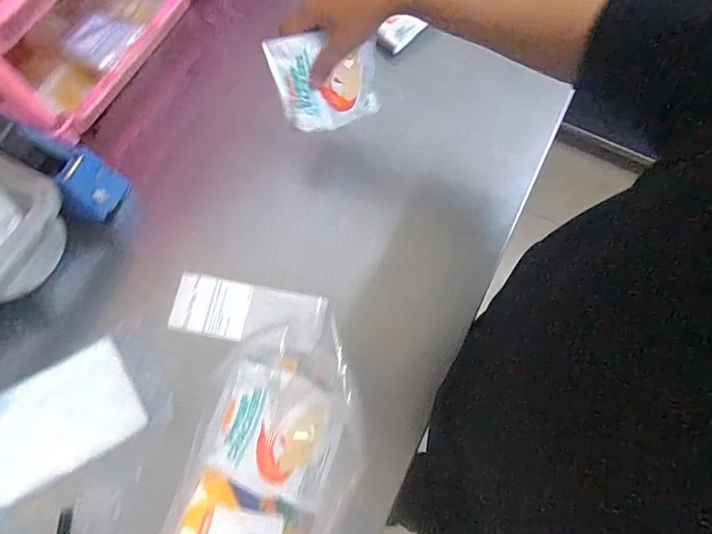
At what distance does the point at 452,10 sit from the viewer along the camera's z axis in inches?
15.83

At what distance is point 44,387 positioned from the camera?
46.9 centimetres

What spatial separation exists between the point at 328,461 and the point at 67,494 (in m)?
0.266

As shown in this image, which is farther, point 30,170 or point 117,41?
point 117,41

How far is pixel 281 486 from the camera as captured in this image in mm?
358

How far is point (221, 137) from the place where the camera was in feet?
2.588

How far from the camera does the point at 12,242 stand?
0.430m

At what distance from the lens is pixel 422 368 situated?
665 millimetres

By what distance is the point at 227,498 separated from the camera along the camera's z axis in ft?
1.260

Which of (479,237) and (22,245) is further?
(479,237)

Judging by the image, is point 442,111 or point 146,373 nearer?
point 146,373

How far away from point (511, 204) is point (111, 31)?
22.83 inches

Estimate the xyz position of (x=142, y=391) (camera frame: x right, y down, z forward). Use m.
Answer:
(-0.224, 0.130, 0.473)

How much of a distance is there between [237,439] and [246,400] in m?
0.032

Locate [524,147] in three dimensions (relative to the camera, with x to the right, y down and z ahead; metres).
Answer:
(0.238, -0.167, 0.635)

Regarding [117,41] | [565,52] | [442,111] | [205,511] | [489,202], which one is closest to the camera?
[205,511]

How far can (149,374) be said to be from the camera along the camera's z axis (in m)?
0.478

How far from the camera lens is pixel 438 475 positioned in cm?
44.5

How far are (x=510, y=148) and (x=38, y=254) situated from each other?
0.598 metres

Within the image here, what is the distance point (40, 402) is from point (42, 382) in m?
0.020

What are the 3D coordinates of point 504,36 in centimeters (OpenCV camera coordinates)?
(13.5, -21.0, 41.1)

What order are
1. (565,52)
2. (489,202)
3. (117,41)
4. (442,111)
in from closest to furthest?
(565,52) → (117,41) → (442,111) → (489,202)

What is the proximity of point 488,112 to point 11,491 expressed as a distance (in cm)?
69.4
